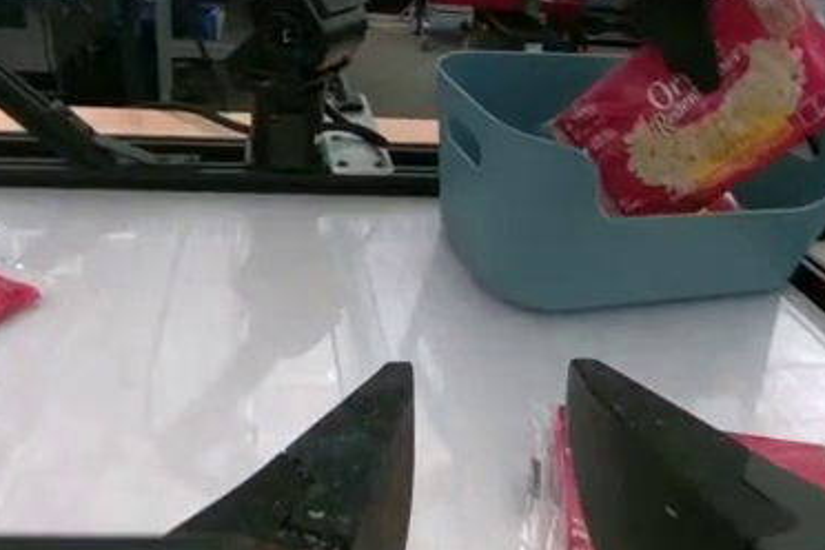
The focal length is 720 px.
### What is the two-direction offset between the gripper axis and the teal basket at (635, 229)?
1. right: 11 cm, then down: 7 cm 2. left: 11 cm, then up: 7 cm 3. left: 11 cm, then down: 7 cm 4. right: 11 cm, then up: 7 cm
1.

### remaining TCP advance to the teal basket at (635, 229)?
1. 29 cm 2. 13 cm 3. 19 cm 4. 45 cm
1.

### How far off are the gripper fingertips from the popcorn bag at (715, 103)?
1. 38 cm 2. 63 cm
1.

